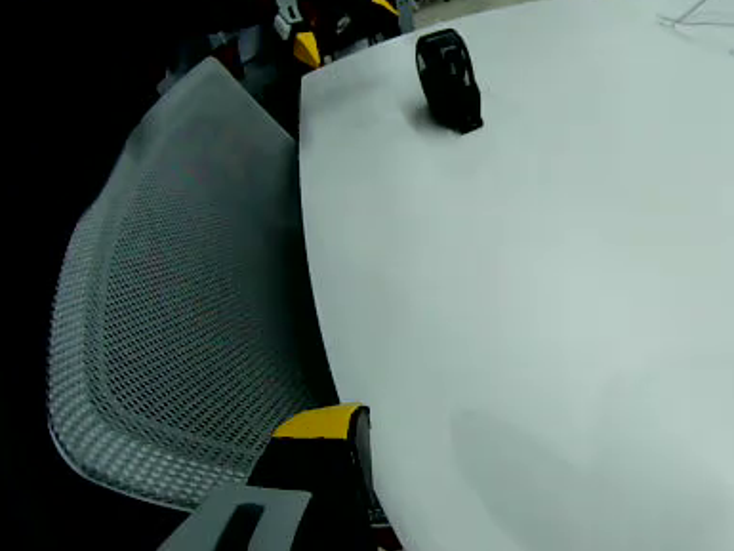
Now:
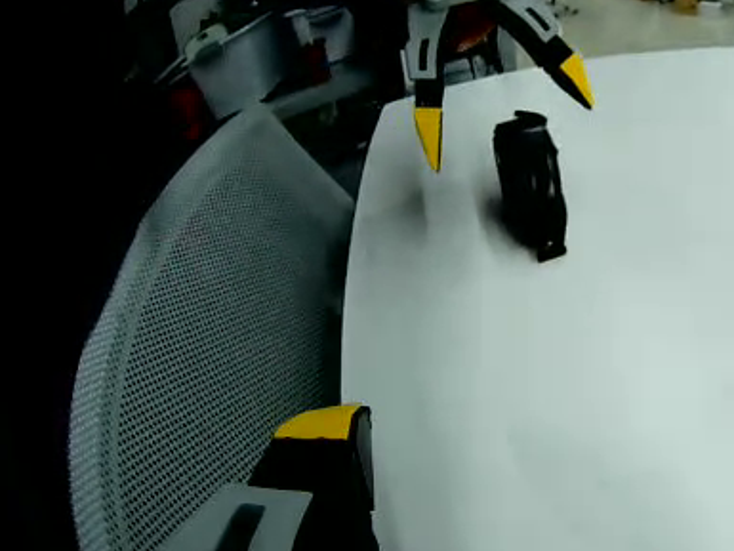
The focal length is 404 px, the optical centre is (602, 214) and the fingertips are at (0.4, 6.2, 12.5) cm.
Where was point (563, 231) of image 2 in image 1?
[479, 109]
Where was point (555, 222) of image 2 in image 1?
[472, 102]
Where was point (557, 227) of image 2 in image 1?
[474, 106]
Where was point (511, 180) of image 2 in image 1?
[434, 77]
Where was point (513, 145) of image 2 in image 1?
[434, 49]
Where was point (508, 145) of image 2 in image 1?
[429, 52]
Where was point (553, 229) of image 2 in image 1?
[471, 108]
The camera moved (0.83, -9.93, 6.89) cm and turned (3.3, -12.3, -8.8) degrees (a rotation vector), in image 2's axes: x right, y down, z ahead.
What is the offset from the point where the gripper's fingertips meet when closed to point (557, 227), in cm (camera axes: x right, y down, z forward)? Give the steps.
Match in image 1: (474, 106)
Lens distortion: too large to triangulate
Estimated depth ≈ 30.8 cm
Right of the camera = (x - centre x) × depth / focal length = (557 - 602) × 30.8 / 404 = -3.4 cm
Down from the camera = (y - centre y) × depth / focal length = (227 - 214) × 30.8 / 404 = 1.0 cm
Offset = (right, down, depth) - fingertips = (-3.4, 1.0, 30.8) - (0.4, 6.2, 12.5) = (-3.8, -5.2, 18.3) cm
If I closed now, would that point be between the fingertips? no
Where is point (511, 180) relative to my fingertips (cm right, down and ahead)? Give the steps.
Match in image 1: (434, 77)
Lens distortion: too large to triangulate
Estimated depth ≈ 30.9 cm
Right of the camera = (x - centre x) × depth / focal length = (511 - 602) × 30.9 / 404 = -7.0 cm
Down from the camera = (y - centre y) × depth / focal length = (180 - 214) × 30.9 / 404 = -2.6 cm
Offset = (right, down, depth) - fingertips = (-7.0, -2.6, 30.9) - (0.4, 6.2, 12.5) = (-7.4, -8.8, 18.4) cm
If I closed now, would that point be between the fingertips? no
